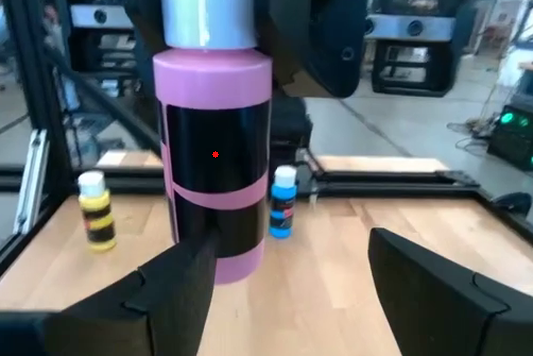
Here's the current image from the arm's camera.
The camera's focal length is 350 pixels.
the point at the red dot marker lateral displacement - Left by 2.4 centimetres.
